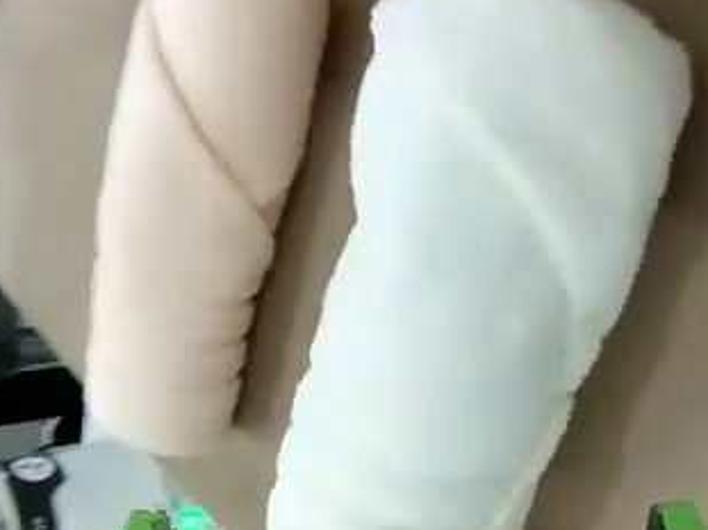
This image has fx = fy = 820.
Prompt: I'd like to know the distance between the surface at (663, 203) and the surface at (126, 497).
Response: 0.613 m

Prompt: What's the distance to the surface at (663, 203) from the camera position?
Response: 0.230 m

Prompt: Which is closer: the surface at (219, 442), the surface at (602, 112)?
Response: the surface at (602, 112)

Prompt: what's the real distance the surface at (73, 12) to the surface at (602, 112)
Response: 0.480 m

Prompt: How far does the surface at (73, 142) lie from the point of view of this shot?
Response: 0.552 m

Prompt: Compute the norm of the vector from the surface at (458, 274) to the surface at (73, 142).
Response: 0.422 m

